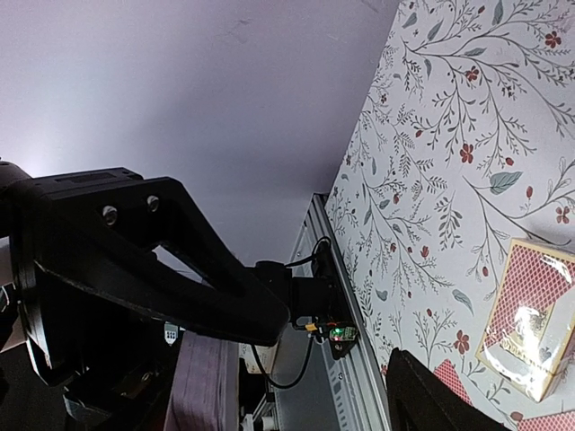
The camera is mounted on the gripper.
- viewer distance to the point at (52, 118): 43 centimeters.
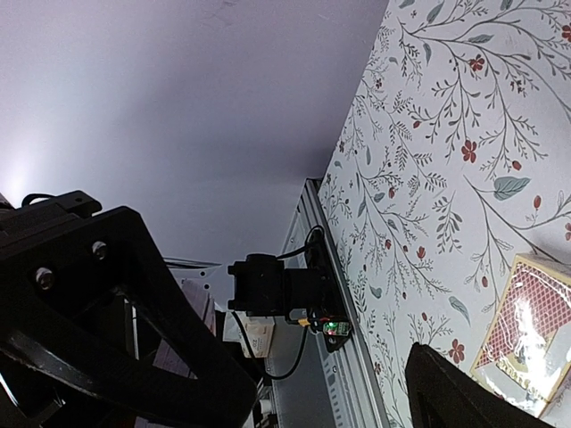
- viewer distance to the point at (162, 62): 40 centimeters.
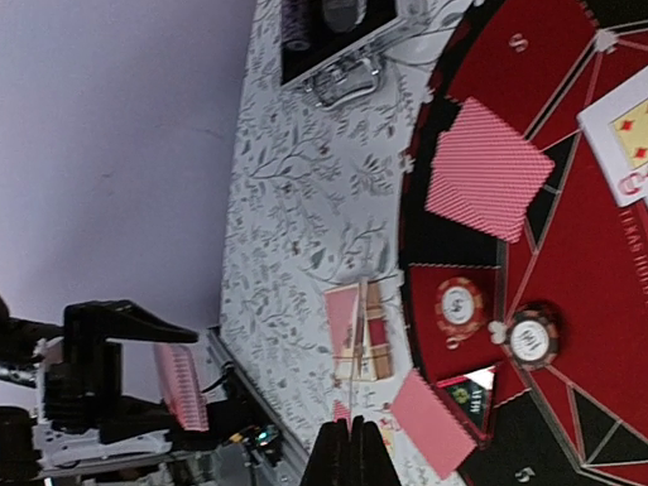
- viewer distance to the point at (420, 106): 33 centimeters.
